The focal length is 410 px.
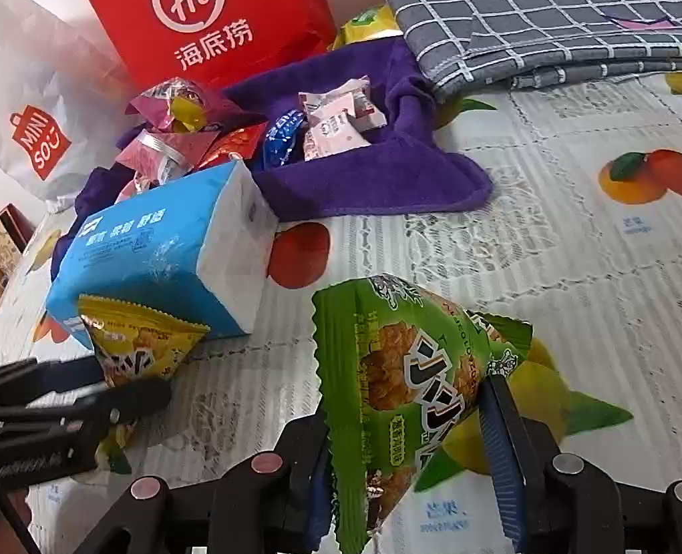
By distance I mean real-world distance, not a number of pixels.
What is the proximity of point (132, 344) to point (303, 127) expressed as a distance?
7.85 inches

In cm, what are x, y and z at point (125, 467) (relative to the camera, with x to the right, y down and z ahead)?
(-12.8, 10.5, 19.3)

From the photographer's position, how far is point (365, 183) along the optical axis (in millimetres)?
233

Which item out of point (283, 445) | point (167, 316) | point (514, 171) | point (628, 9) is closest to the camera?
point (283, 445)

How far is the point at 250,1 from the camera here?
33.6cm

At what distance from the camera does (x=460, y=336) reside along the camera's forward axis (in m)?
0.10

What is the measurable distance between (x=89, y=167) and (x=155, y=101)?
19.1cm

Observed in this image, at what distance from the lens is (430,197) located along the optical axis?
22.4cm

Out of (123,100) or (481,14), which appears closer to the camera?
(481,14)

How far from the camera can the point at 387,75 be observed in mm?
325

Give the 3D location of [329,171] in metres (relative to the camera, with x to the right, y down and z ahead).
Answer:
(-0.008, -0.062, 0.236)

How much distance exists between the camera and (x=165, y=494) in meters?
0.07

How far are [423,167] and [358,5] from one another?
1.183 feet

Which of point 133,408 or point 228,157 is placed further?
point 228,157

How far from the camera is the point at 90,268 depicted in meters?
0.22

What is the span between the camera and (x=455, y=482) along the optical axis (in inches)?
5.33

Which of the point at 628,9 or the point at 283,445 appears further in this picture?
the point at 628,9

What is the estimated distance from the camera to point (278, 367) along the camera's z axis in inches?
7.89

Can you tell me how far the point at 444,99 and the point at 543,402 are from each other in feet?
0.79

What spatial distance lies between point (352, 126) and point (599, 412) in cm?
25.1

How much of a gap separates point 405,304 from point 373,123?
0.25 meters

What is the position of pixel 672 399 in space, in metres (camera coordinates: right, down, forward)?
(0.128, 0.050, 0.118)

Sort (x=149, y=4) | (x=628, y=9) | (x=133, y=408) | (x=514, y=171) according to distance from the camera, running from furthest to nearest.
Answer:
(x=149, y=4)
(x=628, y=9)
(x=514, y=171)
(x=133, y=408)
